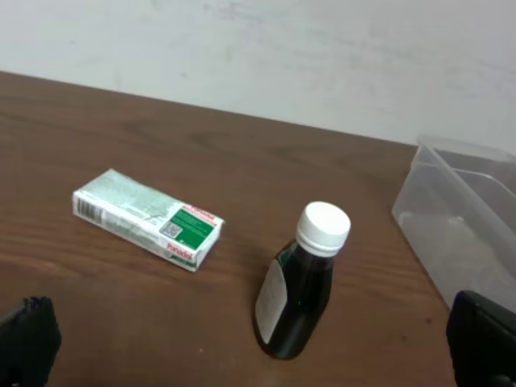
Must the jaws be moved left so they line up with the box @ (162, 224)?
Yes.
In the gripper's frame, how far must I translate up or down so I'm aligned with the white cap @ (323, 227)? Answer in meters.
0.066 m down.
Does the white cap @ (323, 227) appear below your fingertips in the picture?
No.
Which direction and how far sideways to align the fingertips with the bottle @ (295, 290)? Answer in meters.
0.034 m to the right.
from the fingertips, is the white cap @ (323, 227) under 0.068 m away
No.
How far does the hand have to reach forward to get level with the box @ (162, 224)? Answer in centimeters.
21.1 cm.
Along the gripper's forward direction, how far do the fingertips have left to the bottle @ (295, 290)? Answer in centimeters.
13.0 cm.
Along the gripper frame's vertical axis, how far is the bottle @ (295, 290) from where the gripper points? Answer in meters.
0.112 m down.
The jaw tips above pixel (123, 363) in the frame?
Yes.
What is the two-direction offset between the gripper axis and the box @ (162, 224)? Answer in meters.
0.065 m to the left, 0.116 m down.
